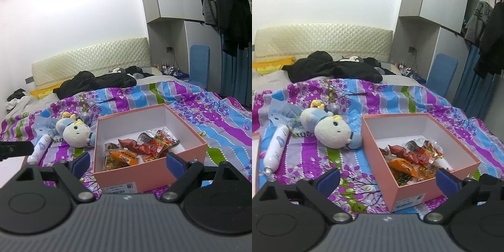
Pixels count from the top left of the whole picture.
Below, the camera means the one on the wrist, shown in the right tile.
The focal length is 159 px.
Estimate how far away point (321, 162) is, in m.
0.500
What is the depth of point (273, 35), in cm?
122.5
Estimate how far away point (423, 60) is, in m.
2.052
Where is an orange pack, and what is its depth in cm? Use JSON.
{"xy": [403, 167], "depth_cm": 45.9}
